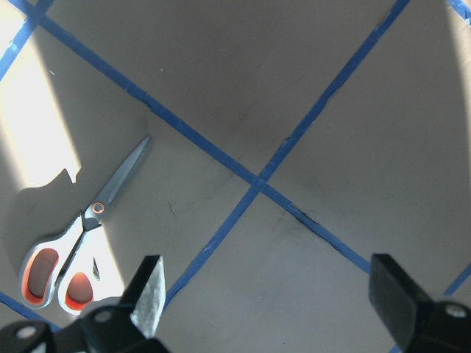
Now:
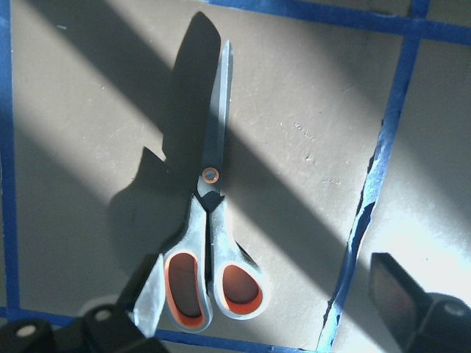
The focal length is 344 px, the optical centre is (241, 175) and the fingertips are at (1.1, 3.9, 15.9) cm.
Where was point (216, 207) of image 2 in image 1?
[92, 230]
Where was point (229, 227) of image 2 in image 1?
[93, 247]
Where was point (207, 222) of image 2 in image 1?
[80, 236]
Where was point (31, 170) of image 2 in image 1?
out of view
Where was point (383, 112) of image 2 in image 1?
[222, 222]
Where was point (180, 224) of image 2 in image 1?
[61, 229]
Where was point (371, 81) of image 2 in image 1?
[223, 201]
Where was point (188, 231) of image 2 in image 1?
[64, 236]
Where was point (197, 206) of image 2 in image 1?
[79, 222]
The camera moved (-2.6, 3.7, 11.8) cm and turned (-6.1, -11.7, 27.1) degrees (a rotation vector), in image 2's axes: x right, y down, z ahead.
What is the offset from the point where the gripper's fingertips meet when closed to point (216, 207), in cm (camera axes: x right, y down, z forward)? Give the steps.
Match in image 1: (92, 230)
Lens distortion: small
Without the rotation = (92, 230) rotated by (6.1, 11.7, -27.1) degrees = (199, 234)
Parallax in y = 234 - 207 = 27 px
Pixels from centre = 234 - 175 = 59 px
Depth = (focal length * move down - pixels from centre * move ahead) / parallax = (344 * 3.7 - 59 * 11.8) / 27 = (1272.8 - 696.2) / 27 = 576.6 / 27 = 21.4 cm
Right of the camera = (x - centre x) * depth / focal length = (216 - 241) * 21.4 / 344 = -1.6 cm
Down from the camera = (y - centre y) * depth / focal length = (207 - 175) * 21.4 / 344 = 2.0 cm
Offset = (right, down, depth) - fingertips = (-1.6, 2.0, 21.4) - (1.1, 3.9, 15.9) = (-2.7, -1.9, 5.5) cm
Between the fingers? no
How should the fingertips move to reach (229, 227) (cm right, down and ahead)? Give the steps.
Match in image 1: (93, 247)
Lens distortion: small
Without the rotation = (93, 247) rotated by (6.1, 11.7, -27.1) degrees = (207, 247)
Parallax in x = 207 - 229 = -22 px
Pixels from centre = 207 - 241 = -34 px
Depth = (focal length * move right - pixels from centre * move ahead) / parallax = (344 * (-2.6) - (-34) * 11.8) / (-22) = (-894.4 - (-401.2)) / (-22) = -493.2 / (-22) = 22.4 cm
Right of the camera = (x - centre x) * depth / focal length = (229 - 241) * 22.4 / 344 = -0.8 cm
Down from the camera = (y - centre y) * depth / focal length = (227 - 175) * 22.4 / 344 = 3.4 cm
Offset = (right, down, depth) - fingertips = (-0.8, 3.4, 22.4) - (1.1, 3.9, 15.9) = (-1.9, -0.5, 6.5) cm
Between the fingers? no
